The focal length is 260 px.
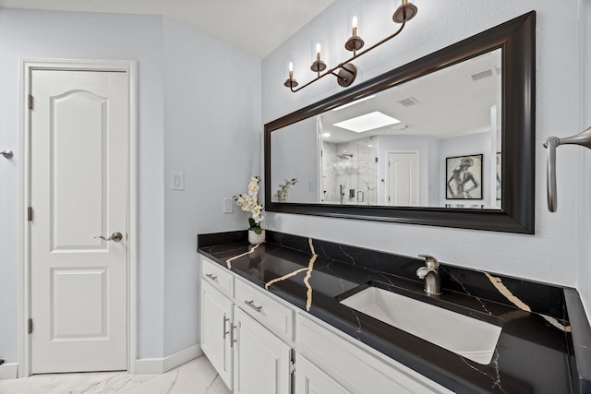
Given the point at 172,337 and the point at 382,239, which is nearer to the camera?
the point at 382,239

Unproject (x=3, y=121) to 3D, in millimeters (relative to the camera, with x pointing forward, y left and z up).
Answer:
(1726, 1926, 499)

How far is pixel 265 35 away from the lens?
199cm

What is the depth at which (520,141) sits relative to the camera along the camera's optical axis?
921 mm

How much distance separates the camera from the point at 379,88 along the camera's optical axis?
1.36 m

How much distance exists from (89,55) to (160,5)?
0.60m

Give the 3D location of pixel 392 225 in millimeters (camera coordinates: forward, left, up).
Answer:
(1324, -493, -145)

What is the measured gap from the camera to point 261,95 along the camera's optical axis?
7.56 feet

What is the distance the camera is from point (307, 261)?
1568 millimetres

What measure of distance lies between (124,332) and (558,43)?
2.71m

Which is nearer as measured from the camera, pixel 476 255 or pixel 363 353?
pixel 363 353

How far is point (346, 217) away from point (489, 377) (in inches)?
39.6

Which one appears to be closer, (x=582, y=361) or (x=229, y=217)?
(x=582, y=361)

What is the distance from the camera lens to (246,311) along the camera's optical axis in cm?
136

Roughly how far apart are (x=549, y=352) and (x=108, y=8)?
2.75 meters

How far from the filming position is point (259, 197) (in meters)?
2.30

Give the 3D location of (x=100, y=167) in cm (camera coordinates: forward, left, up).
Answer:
(182, 136, 21)

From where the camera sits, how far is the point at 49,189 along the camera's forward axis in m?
1.77

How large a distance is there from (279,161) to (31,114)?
1.68 meters

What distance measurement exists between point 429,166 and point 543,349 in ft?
2.46

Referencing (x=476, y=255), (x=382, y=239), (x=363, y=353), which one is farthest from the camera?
(x=382, y=239)

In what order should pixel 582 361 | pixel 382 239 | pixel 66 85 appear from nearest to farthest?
pixel 582 361 → pixel 382 239 → pixel 66 85

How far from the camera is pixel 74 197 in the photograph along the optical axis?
1.80m
